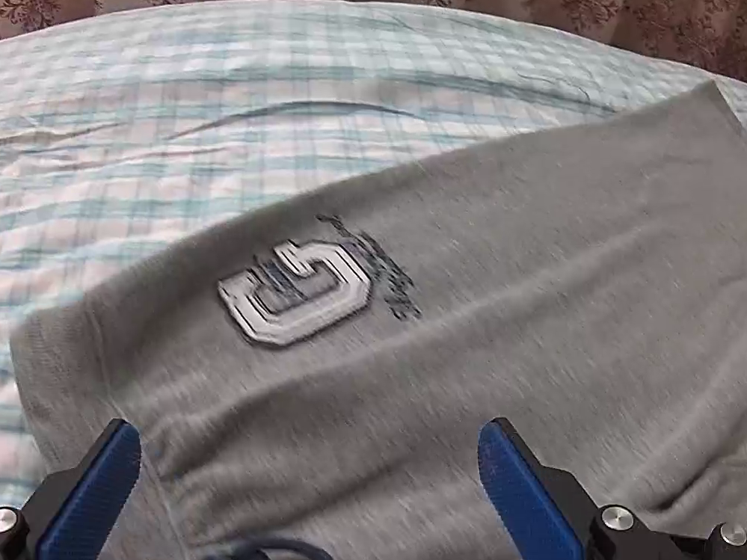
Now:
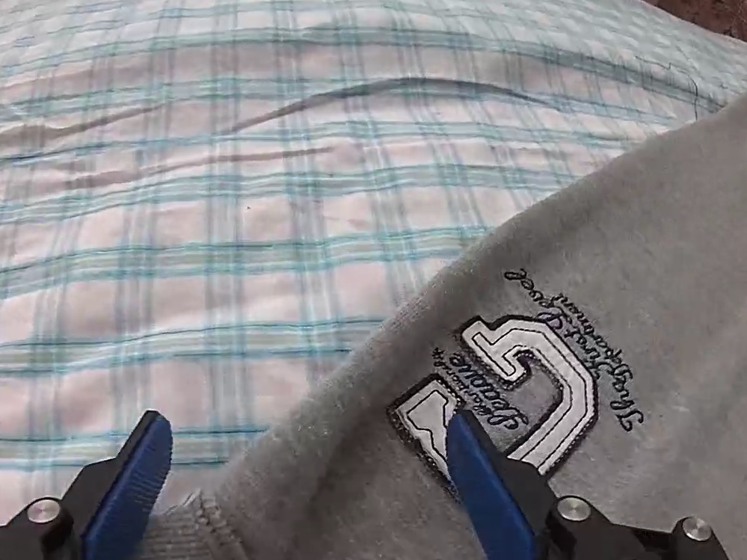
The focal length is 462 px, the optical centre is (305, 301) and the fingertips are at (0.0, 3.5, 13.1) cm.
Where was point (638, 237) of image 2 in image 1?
[459, 201]
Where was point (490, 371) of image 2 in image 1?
[287, 269]
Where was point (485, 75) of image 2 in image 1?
[360, 96]
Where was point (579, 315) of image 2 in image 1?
[374, 243]
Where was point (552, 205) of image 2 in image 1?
[371, 176]
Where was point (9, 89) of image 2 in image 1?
[28, 106]
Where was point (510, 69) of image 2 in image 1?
[383, 91]
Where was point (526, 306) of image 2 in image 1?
[330, 236]
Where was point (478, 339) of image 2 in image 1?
[284, 252]
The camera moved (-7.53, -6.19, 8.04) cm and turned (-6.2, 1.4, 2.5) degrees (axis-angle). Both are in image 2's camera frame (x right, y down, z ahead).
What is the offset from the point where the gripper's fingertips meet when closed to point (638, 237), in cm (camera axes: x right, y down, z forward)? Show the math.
Same point in image 1: (459, 201)
Lens distortion: too large to triangulate
Estimated depth ≈ 17.3 cm
Right of the camera ≈ 15.6 cm
Down from the camera ≈ -3.0 cm
From the fingertips = (right, down, depth) - fingertips = (15.6, -3.0, 17.3) - (0.0, 3.5, 13.1) = (15.6, -6.5, 4.2) cm
Between the fingers? no
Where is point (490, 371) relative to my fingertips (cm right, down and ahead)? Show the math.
Same point in image 1: (287, 269)
Lens distortion: small
Without the rotation = (287, 269) rotated by (6.2, -1.4, -2.5) degrees = (273, 219)
Parallax in x = 273 - 490 = -217 px
Pixels from centre = 273 - 305 = -32 px
Depth = (focal length × move right - pixels from centre × move ahead) / parallax = (462 × (-7.53) - (-32) × 8.04) / (-217) = (-3478.86 - (-257.28)) / (-217) = -3221.58 / (-217) = 14.8 cm
Right of the camera ≈ 6.3 cm
Down from the camera ≈ 2.4 cm
From the fingertips = (right, down, depth) - fingertips = (6.3, 2.4, 14.8) - (0.0, 3.5, 13.1) = (6.3, -1.1, 1.7) cm
Between the fingers? no
